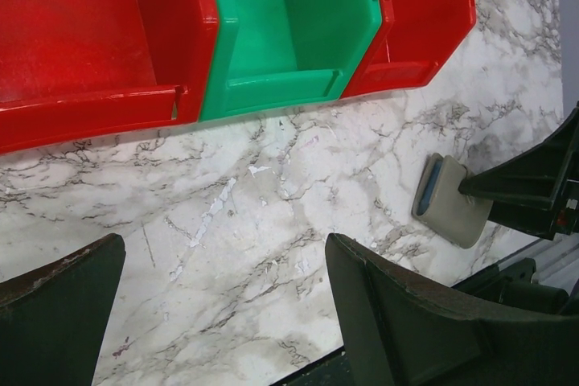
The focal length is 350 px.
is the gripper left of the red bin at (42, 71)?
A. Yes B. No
B
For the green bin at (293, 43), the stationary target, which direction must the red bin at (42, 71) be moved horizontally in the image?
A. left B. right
B
